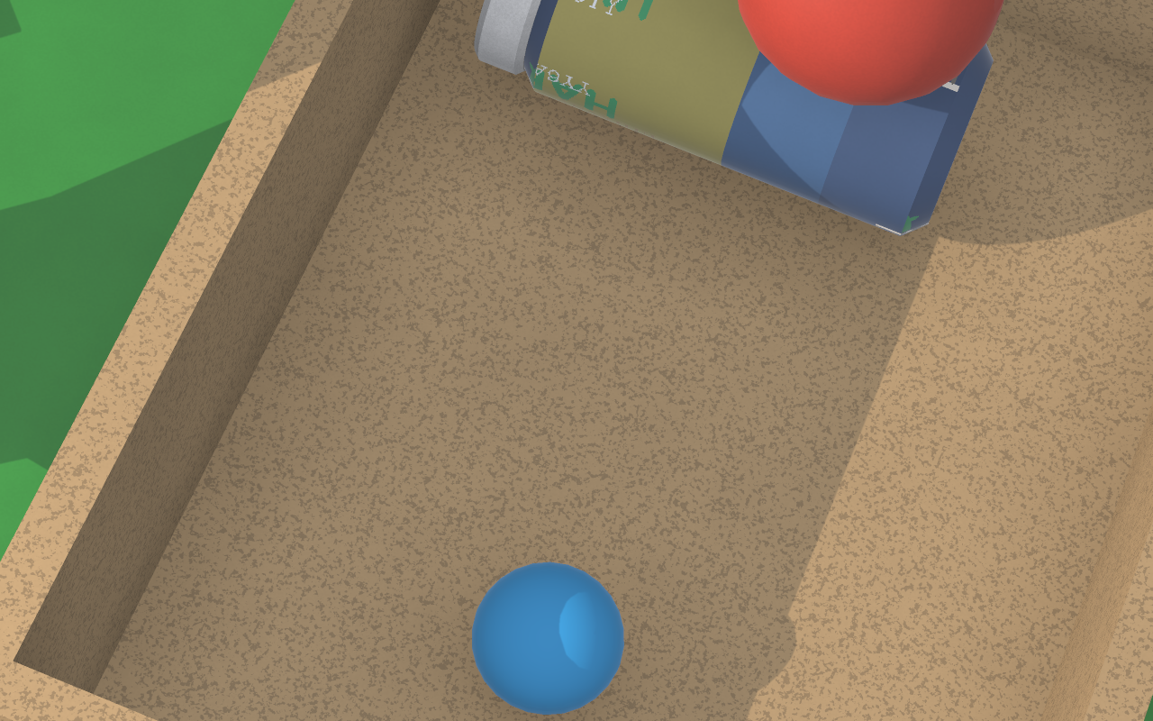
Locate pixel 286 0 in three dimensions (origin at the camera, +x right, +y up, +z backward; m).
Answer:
(-0.084, 0.105, -1.111)

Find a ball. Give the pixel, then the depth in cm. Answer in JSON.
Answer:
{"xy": [548, 638], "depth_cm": 97.8}

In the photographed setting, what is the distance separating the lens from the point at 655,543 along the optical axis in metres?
1.037

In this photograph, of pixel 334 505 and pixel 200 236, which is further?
pixel 334 505

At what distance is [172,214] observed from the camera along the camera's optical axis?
1072 millimetres

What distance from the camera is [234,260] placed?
949mm

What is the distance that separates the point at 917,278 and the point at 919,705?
13.2cm

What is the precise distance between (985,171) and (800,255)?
0.210ft

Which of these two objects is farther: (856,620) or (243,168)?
(856,620)

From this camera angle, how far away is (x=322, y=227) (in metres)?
1.064

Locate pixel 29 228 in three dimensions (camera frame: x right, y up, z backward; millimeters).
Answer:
(-152, 37, -1064)

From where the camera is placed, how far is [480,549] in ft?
3.379

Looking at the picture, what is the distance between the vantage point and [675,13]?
1051 millimetres

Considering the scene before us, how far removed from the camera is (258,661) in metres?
1.006

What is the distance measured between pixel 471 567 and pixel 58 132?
0.177 m

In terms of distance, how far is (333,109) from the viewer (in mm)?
1006

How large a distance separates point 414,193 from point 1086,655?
0.244m

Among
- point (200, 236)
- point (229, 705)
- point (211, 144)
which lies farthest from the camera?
point (211, 144)
